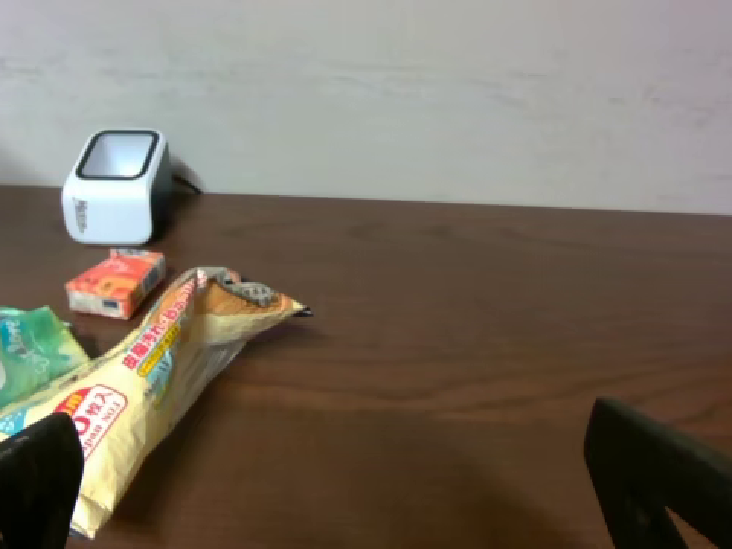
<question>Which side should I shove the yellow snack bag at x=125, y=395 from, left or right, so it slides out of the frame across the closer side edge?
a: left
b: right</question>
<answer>b: right</answer>
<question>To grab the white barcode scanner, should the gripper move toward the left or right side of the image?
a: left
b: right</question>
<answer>a: left</answer>
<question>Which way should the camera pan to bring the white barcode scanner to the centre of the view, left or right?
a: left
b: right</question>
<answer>a: left</answer>
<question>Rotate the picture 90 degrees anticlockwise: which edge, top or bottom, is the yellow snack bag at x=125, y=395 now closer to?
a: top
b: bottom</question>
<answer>b: bottom</answer>
